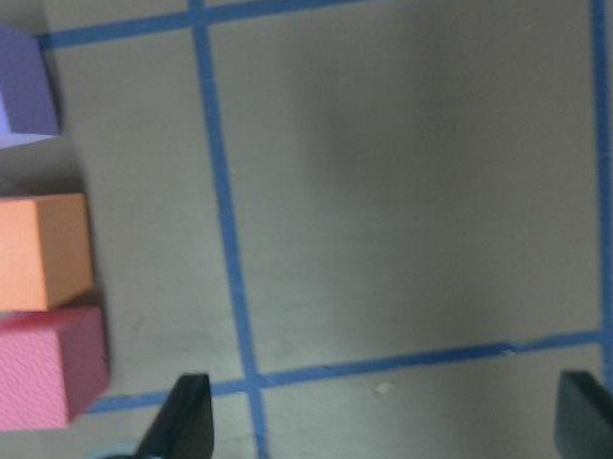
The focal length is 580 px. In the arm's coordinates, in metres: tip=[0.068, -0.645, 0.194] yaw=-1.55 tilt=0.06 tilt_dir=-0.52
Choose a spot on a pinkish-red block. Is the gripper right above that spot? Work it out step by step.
Pinkish-red block: pixel (32, 368)
Where the gripper would land: (357, 262)
Offset right in the picture ~ -0.177 m
Offset up in the picture ~ -0.046 m
Picture right, in the arm's axes = (cos(yaw), sin(yaw)) = (cos(-1.55), sin(-1.55)) = (0.021, -1.000)
Picture up, in the arm's axes = (-sin(yaw), cos(yaw)) = (1.000, 0.021)
Move = offset right * picture right + offset up * picture up = -0.177 * (0.021, -1.000) + (-0.046) * (1.000, 0.021) = (-0.050, 0.176) m
New position = tip + move = (0.068, -0.645) + (-0.050, 0.176) = (0.018, -0.469) m
Distance to move = sqrt((-0.050)**2 + 0.176**2) = 0.183 m
Lined up (within 0.02 m)? 0.183 >= 0.02, so no
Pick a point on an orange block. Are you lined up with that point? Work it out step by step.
Orange block: pixel (14, 254)
Where the gripper would land: (357, 262)
Offset right in the picture ~ -0.190 m
Offset up in the picture ~ 0.014 m
Picture right, in the arm's axes = (cos(yaw), sin(yaw)) = (cos(-1.55), sin(-1.55)) = (0.021, -1.000)
Picture up, in the arm's axes = (-sin(yaw), cos(yaw)) = (1.000, 0.021)
Move = offset right * picture right + offset up * picture up = -0.190 * (0.021, -1.000) + 0.014 * (1.000, 0.021) = (0.010, 0.190) m
New position = tip + move = (0.068, -0.645) + (0.010, 0.190) = (0.078, -0.455) m
Distance to move = sqrt(0.010**2 + 0.190**2) = 0.190 m
Lined up (within 0.02 m)? 0.190 >= 0.02, so no
